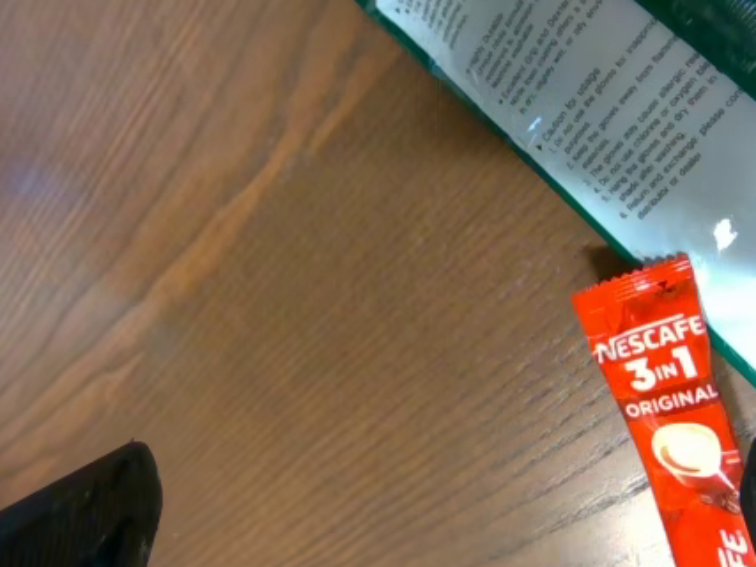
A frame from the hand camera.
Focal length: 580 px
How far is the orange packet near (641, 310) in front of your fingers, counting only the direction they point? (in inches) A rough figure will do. 3
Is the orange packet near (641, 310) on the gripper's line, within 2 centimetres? No.
